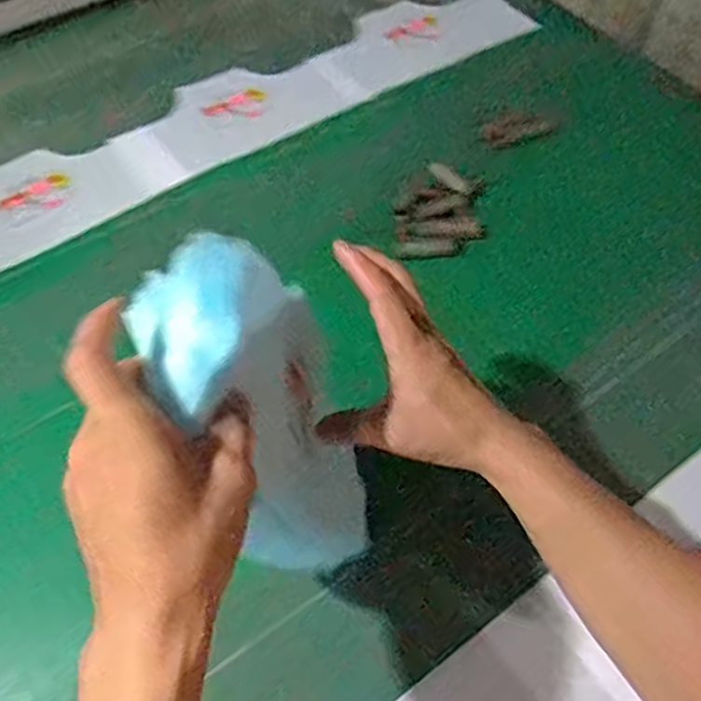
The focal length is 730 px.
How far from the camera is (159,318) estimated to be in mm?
354

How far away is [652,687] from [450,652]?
18.4cm

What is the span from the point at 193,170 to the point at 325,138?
0.16 meters

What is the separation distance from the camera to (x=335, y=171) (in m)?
0.80

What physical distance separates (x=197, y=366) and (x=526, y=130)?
0.57m

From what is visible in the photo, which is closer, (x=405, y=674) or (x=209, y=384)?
(x=209, y=384)

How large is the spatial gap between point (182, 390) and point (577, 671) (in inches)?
14.52

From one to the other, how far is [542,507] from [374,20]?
2.573 ft

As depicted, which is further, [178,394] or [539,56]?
[539,56]

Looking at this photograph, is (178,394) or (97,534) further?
(178,394)

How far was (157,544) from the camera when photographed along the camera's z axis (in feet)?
1.00

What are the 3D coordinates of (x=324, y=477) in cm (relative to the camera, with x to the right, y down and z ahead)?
(-2.1, 10.2, 58.8)

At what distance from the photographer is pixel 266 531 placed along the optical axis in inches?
22.44

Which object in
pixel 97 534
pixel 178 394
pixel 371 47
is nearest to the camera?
pixel 97 534

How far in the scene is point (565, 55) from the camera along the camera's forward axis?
786 mm

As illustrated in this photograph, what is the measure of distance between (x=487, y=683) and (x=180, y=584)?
1.049 ft

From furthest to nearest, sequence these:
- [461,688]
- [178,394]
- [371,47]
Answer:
[371,47] → [461,688] → [178,394]

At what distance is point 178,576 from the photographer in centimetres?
30.4

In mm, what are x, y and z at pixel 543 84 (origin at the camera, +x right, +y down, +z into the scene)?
(211, -290, 796)

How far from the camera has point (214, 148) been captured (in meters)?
0.89

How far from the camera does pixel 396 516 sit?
587 mm

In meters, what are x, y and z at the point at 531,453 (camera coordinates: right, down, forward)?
(0.109, 0.062, 0.440)

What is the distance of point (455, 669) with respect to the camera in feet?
1.77
